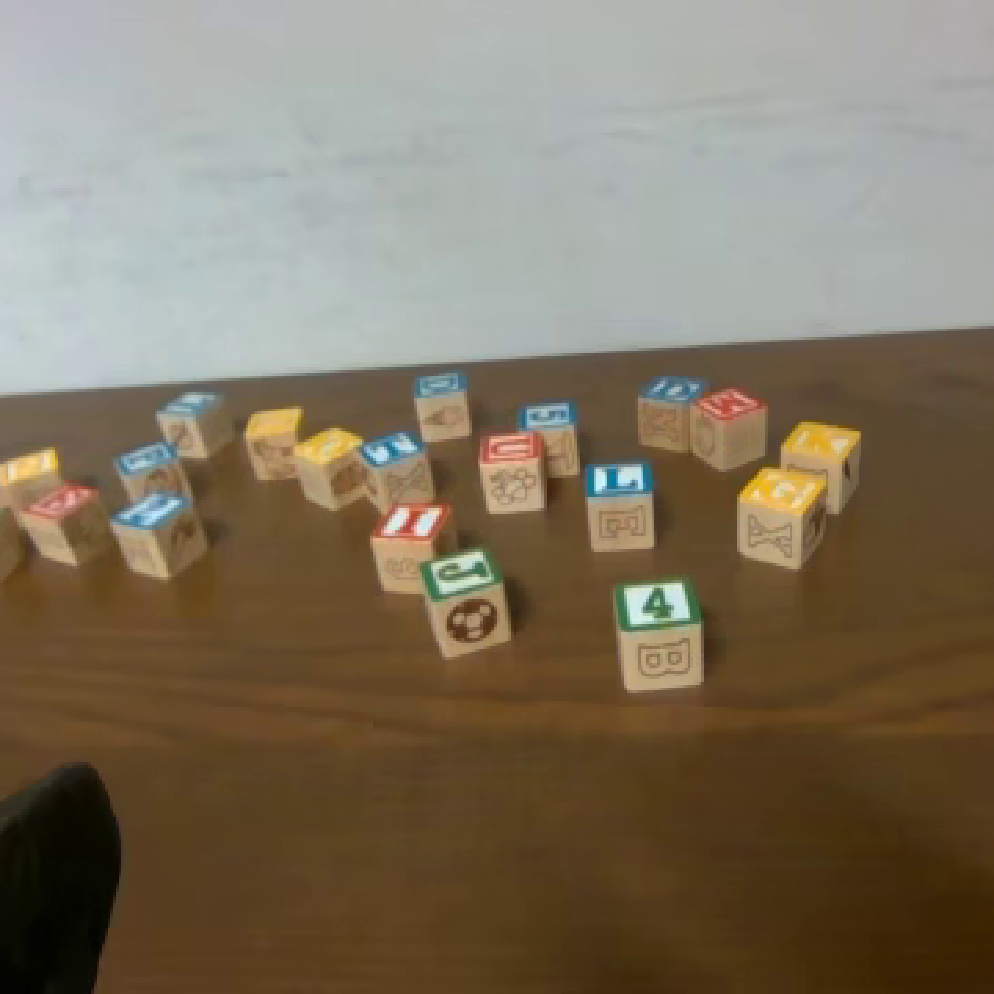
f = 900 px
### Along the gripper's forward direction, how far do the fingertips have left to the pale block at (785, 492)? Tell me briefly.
Close to 28.4 centimeters.

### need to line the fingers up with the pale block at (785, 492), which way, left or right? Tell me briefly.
Hmm, right.

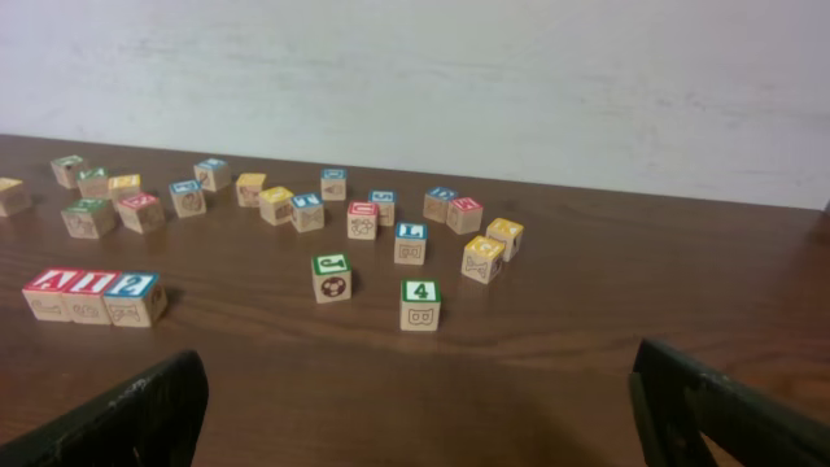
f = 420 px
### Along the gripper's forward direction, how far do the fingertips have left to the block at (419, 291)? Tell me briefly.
Close to 21.7 centimeters.

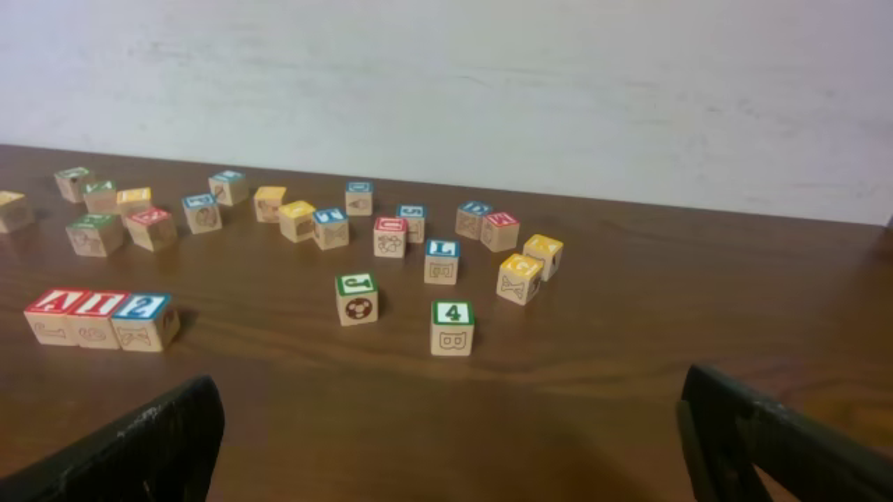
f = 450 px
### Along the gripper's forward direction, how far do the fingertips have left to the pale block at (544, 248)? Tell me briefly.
Close to 32.1 centimeters.

